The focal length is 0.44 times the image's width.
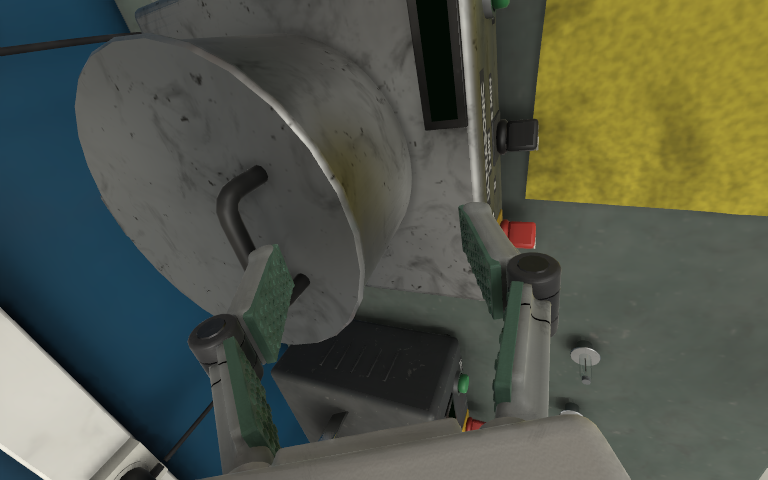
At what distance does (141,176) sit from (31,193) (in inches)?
9.46

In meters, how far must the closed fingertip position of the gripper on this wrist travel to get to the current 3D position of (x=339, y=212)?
0.031

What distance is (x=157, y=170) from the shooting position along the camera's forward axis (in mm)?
214

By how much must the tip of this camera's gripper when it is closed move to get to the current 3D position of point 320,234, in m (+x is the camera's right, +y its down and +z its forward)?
(-0.029, -0.010, 0.030)

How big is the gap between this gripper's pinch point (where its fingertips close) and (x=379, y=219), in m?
0.059

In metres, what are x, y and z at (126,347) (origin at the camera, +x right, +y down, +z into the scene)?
(-0.325, 0.136, 0.441)

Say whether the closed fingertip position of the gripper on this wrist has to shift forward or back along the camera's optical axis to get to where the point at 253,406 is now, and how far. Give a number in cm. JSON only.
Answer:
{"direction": "back", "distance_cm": 7.0}

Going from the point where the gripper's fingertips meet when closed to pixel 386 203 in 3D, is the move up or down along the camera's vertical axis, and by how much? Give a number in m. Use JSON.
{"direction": "up", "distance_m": 0.030}

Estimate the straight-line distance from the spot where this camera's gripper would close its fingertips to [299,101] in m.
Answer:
0.085

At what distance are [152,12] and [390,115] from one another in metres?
0.217

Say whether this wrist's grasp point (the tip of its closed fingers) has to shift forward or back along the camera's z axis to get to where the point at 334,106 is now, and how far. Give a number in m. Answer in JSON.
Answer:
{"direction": "forward", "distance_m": 0.034}

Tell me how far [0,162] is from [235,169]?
0.325 meters

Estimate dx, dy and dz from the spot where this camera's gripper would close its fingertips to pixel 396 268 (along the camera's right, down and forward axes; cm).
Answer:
(1.7, 2.0, 17.2)

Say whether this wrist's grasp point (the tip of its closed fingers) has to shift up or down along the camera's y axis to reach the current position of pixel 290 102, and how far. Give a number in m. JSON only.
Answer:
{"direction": "up", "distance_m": 0.073}

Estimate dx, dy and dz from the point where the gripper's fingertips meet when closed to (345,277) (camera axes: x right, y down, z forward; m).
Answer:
(-0.017, 0.014, 0.041)

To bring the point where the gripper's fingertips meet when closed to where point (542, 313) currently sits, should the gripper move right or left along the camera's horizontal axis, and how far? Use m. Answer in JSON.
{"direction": "right", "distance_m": 0.051}

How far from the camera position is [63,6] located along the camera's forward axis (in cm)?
37.0

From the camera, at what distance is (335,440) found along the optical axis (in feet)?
0.213

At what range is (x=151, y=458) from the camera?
1.384 ft

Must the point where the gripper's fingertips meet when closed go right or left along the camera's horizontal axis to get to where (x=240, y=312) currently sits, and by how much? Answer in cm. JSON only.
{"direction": "left", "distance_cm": 4.4}
